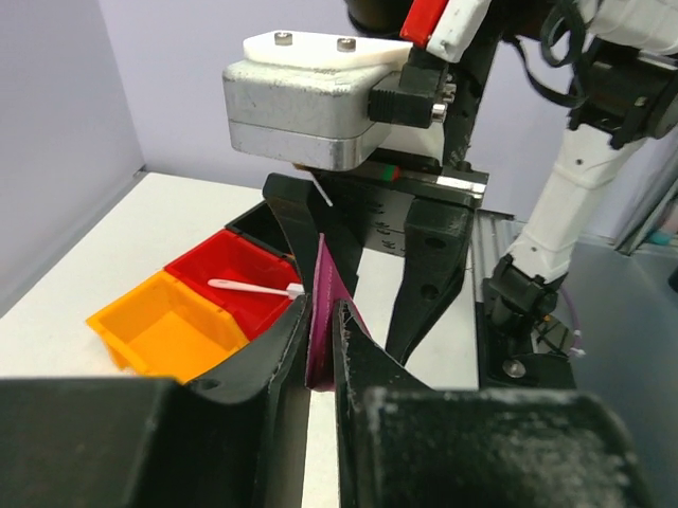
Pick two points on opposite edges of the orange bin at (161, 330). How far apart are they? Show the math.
True span ≈ 14.8 cm
Opposite edges: (118, 364), (211, 302)
Span in the image = √((211 − 118)² + (364 − 302)²) = 112 px
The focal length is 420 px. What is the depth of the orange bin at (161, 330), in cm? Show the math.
Depth = focal length × true span / span in the image = 420 × 14.8 / 112 = 55.5 cm
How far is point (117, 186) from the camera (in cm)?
88.0
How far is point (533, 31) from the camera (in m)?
0.20
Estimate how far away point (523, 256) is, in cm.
53.8
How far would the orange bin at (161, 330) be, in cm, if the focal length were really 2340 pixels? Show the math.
Depth = focal length × true span / span in the image = 2340 × 14.8 / 112 = 309.2 cm
